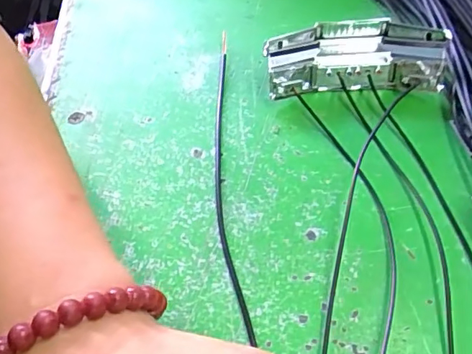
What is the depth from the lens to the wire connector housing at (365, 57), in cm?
28.5
